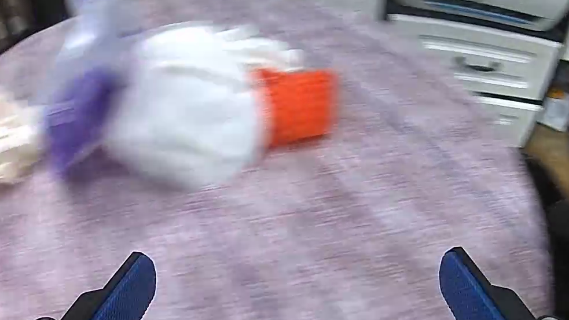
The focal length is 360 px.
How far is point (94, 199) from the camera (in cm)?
22.8
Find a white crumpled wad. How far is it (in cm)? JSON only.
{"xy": [187, 117], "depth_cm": 21.6}
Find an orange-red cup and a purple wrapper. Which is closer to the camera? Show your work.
Orange-red cup: pixel (300, 109), depth ≈ 25.2 cm
Purple wrapper: pixel (80, 111), depth ≈ 16.7 cm
Compare the depths: 16.7 < 25.2
Closer: purple wrapper
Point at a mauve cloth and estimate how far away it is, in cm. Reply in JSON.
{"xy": [297, 227], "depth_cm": 21.2}
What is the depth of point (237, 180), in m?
0.24
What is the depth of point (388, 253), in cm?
19.8
